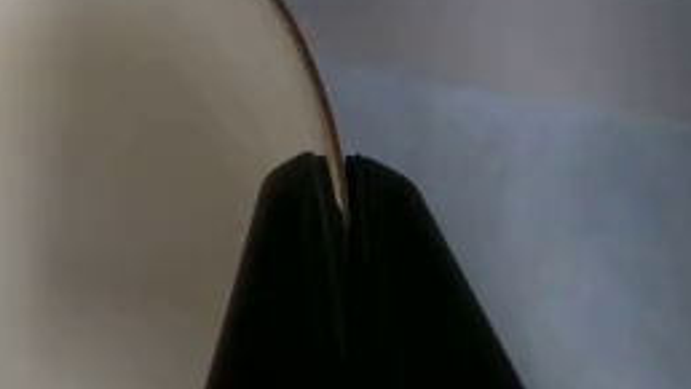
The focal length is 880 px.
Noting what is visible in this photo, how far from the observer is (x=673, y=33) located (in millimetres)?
503

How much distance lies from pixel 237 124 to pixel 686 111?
411mm

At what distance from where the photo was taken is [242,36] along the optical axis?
0.149 m

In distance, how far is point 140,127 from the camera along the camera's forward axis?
162 millimetres

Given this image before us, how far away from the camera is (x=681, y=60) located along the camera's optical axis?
503 millimetres

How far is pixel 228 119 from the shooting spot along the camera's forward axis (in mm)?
154

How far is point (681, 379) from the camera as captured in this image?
66.3cm

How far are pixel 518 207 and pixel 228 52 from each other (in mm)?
539

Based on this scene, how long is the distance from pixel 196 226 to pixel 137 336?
0.079ft

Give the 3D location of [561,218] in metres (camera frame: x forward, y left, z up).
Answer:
(0.662, -0.157, -0.018)

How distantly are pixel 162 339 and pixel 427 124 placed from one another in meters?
0.516

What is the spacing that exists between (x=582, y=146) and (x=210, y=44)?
53.1cm

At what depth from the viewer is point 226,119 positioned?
15.5 centimetres

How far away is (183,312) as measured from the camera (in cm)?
16.0

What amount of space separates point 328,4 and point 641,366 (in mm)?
361

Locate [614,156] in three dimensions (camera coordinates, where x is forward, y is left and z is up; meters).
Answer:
(0.646, -0.191, 0.027)

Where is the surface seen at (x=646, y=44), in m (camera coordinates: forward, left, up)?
(0.506, -0.167, 0.085)

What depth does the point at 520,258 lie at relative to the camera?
2.222ft
